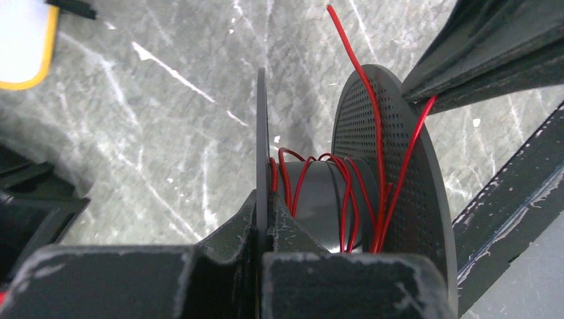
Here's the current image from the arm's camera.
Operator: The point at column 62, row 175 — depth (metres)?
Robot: 0.309 metres
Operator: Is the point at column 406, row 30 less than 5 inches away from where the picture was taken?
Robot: no
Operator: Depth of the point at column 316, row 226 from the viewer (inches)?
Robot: 6.1 inches
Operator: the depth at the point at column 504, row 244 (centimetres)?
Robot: 39.2 centimetres
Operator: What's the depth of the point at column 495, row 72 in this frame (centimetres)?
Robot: 8.3 centimetres
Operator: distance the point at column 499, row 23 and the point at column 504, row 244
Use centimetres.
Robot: 43.0 centimetres
